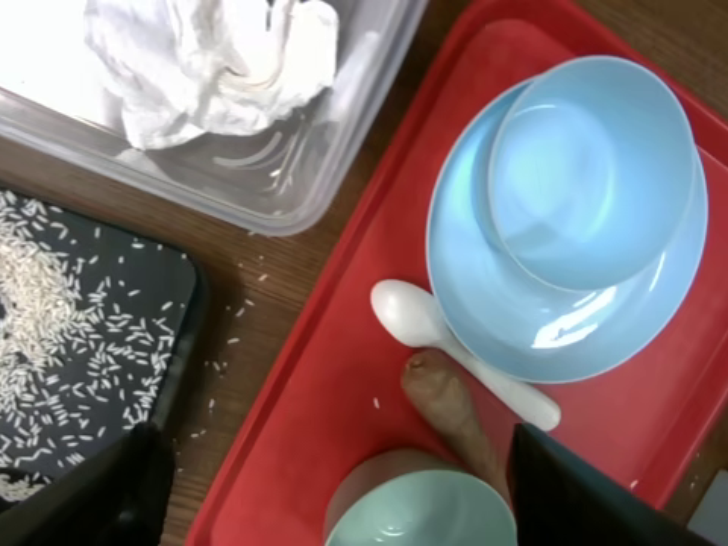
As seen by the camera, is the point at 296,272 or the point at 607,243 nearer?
the point at 296,272

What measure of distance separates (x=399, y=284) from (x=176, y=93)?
157mm

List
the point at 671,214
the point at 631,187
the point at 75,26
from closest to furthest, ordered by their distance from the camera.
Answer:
the point at 75,26, the point at 671,214, the point at 631,187

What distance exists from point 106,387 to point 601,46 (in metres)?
0.34

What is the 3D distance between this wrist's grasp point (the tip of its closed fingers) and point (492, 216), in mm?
194

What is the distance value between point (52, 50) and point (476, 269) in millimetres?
254

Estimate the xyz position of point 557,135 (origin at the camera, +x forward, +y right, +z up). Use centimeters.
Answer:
(29.9, 11.5, 8.2)

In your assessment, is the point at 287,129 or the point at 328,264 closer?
the point at 287,129

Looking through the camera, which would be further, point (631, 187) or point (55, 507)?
point (631, 187)

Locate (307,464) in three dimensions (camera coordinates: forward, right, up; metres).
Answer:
(0.303, -0.036, -0.119)

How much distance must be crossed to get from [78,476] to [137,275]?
0.692 ft

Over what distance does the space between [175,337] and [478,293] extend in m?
0.18

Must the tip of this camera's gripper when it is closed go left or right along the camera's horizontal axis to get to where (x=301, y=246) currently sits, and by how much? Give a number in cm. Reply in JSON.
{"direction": "left", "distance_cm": 3.1}

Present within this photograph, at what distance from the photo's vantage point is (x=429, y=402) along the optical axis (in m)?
0.28

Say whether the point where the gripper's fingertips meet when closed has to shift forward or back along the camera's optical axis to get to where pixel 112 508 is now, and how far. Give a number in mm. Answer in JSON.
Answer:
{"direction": "back", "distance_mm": 22}

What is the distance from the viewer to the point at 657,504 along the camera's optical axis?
0.36m

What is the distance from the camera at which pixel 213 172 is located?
25.4 centimetres

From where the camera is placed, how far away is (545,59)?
0.962 feet

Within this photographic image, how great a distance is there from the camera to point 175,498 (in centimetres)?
28.9

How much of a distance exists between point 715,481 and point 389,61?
1.350 ft

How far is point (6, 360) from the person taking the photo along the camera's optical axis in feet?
0.82

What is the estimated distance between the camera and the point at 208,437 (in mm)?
288

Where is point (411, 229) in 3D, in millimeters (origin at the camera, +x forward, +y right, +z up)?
(292, 28, 25)

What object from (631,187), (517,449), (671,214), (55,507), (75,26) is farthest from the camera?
(631,187)

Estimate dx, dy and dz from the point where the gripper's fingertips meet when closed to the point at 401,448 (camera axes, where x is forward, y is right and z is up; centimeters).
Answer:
(22.0, 2.9, -7.8)

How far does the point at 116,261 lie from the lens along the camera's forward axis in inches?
10.08

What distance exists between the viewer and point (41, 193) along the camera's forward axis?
0.24 m
